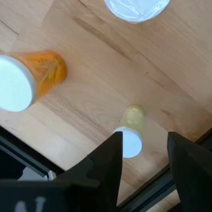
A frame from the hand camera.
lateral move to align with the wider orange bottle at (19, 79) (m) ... left 0.092
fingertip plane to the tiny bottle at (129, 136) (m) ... 0.038
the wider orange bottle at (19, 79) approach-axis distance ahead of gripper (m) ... 0.041
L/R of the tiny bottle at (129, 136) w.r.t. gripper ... left
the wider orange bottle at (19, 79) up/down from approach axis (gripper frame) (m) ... up 0.025
